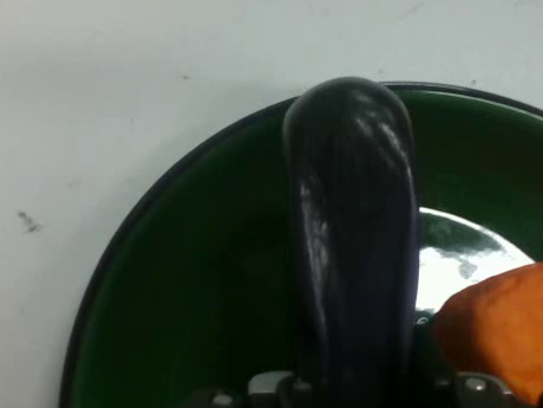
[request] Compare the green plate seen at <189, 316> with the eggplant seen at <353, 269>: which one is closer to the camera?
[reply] eggplant
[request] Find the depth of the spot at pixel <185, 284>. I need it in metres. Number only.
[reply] 0.240
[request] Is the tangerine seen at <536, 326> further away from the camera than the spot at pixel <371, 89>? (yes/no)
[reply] Yes.
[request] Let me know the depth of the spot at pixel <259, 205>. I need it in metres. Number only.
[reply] 0.251
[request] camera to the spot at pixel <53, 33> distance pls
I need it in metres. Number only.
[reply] 0.295
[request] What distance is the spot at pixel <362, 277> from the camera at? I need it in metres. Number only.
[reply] 0.159
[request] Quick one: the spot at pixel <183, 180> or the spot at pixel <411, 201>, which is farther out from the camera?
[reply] spot at pixel <183, 180>
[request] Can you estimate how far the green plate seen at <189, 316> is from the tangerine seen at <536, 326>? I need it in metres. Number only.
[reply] 0.109
